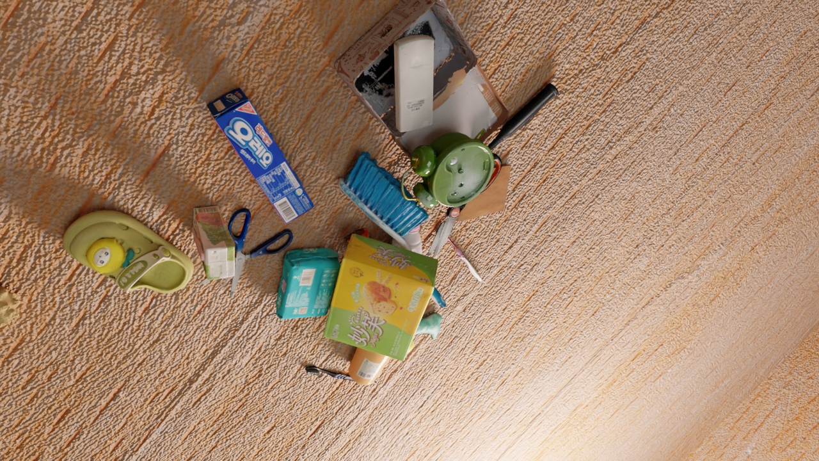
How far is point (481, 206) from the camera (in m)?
1.067
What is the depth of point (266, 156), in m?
0.830
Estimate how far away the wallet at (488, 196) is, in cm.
111.0
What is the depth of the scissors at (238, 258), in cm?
94.9
